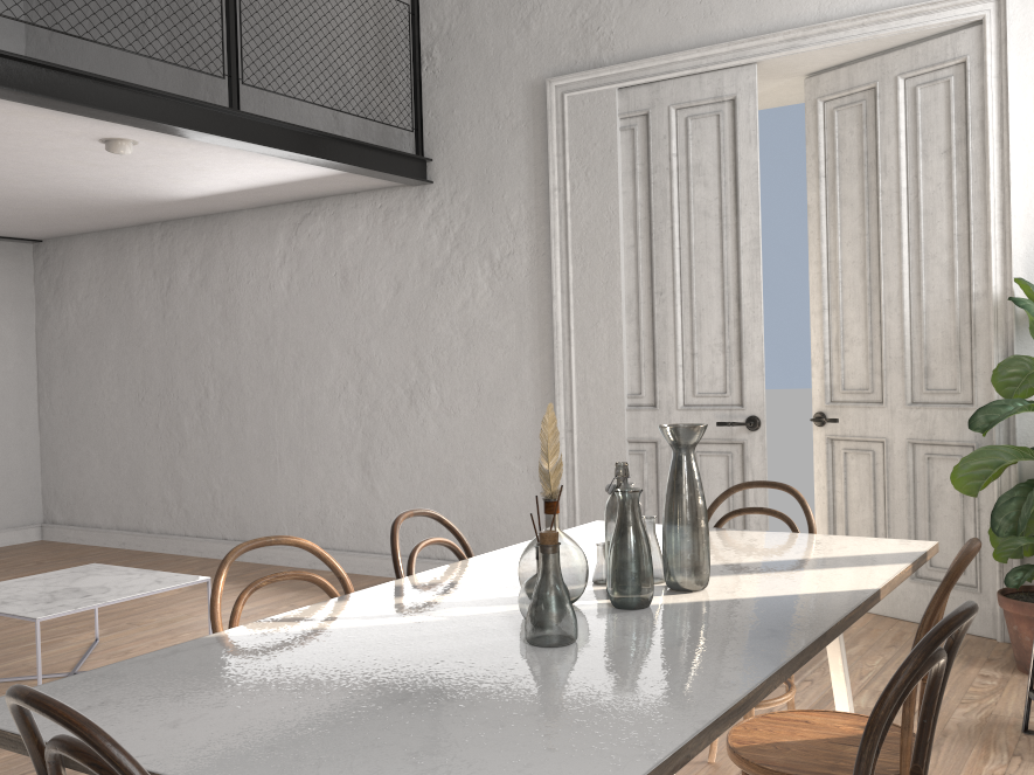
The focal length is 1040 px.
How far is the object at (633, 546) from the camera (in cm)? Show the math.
Edge pixels: (627, 482), (626, 609)
True size ~ 27.6 cm
Size in pixels = sqrt((627 - 626)**2 + (609 - 482)**2) = 127 px
Distance = focal length * true size / size in pixels = 1040 * 27.6 / 127 = 226.0 cm
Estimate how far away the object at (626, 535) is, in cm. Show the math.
Edge pixels: (619, 462), (630, 609)
True size ~ 34.0 cm
Size in pixels = sqrt((630 - 619)**2 + (609 - 462)**2) = 147 px
Distance = focal length * true size / size in pixels = 1040 * 34.0 / 147 = 240.5 cm
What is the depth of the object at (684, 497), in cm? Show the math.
Edge pixels: (683, 423), (687, 591)
True size ~ 39.0 cm
Size in pixels = sqrt((687 - 683)**2 + (591 - 423)**2) = 168 px
Distance = focal length * true size / size in pixels = 1040 * 39.0 / 168 = 241.4 cm
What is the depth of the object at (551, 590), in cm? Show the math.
Edge pixels: (551, 530), (551, 647)
True size ~ 22.4 cm
Size in pixels = 647 - 530 = 117 px
Distance = focal length * true size / size in pixels = 1040 * 22.4 / 117 = 199.1 cm
